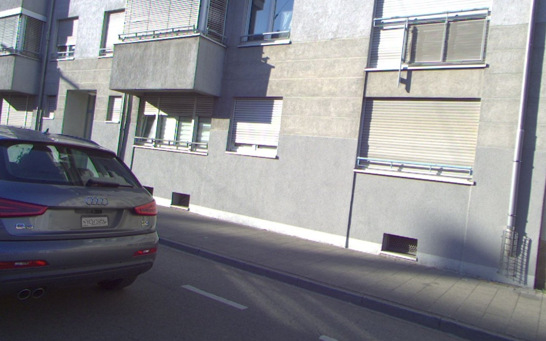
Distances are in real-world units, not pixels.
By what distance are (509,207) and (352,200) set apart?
2.91 metres

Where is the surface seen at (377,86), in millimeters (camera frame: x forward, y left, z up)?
(8137, -2114, 1630)

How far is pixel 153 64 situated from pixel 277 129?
3.87 meters

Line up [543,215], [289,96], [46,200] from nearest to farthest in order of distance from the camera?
[46,200], [543,215], [289,96]

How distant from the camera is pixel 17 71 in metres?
16.1

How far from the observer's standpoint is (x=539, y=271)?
6.17m

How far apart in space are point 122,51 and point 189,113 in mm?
2531

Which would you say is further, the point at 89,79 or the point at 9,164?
the point at 89,79

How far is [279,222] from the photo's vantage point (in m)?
9.32

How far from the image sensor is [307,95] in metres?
9.11

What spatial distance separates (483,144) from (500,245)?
169cm

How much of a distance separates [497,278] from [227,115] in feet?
23.2

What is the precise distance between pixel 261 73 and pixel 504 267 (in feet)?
21.8

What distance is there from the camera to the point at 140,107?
42.2 ft

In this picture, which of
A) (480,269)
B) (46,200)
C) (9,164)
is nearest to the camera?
(46,200)

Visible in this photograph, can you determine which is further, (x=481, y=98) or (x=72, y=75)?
(x=72, y=75)

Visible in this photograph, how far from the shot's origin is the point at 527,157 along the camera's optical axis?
6364 millimetres

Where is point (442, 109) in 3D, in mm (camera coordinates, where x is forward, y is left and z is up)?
(7367, -3174, 1094)

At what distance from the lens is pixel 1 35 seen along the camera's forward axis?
17.0 m

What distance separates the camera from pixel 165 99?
12.3 m

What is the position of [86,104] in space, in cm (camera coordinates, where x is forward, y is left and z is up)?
(1595, 678, 232)

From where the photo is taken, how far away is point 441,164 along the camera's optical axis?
7.31 meters

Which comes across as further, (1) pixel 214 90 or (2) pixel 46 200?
(1) pixel 214 90
